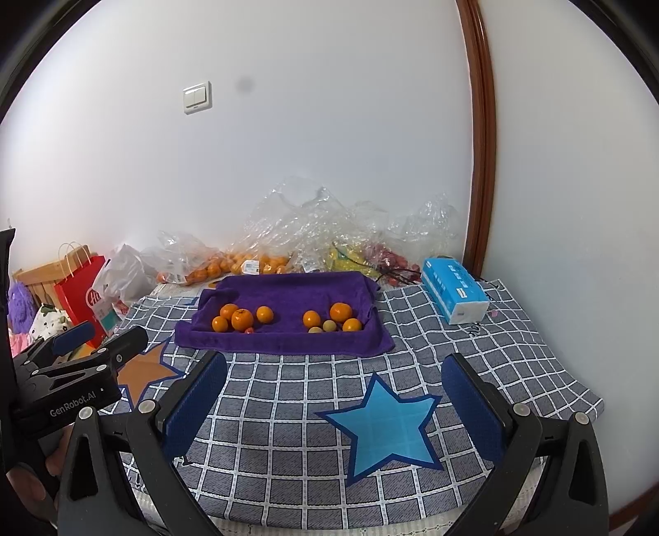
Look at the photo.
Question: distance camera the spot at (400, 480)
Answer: It's roughly 21.7 centimeters from the lens.

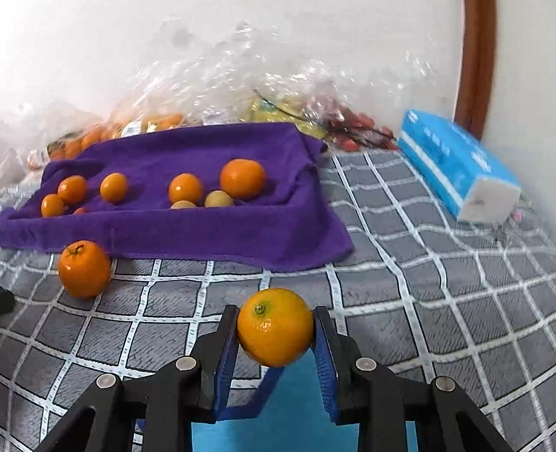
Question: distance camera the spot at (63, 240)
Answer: It's roughly 18.8 centimeters from the lens.

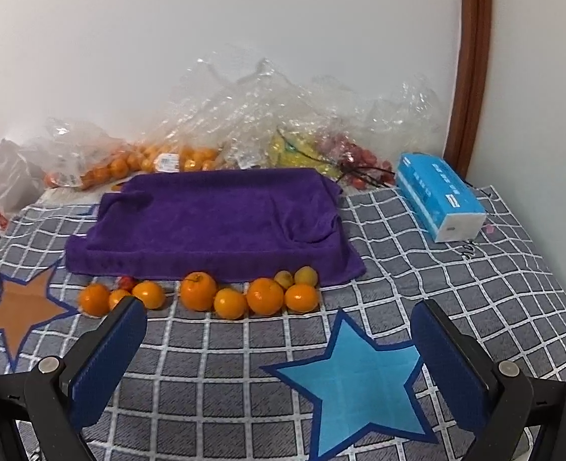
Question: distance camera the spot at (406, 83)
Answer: It's roughly 58.8 centimeters from the lens.

